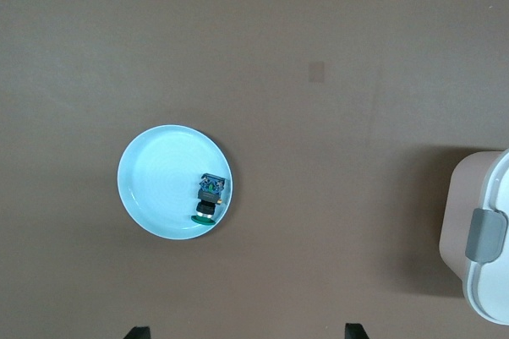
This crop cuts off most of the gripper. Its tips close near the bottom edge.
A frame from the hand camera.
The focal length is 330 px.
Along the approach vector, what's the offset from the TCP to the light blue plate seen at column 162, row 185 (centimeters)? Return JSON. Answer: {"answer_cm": 38.1}
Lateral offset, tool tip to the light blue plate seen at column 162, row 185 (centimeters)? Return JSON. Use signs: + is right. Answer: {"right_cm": -16.8}
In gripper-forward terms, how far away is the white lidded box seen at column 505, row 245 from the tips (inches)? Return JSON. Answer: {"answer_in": 8.9}
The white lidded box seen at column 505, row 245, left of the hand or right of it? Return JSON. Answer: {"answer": "right"}
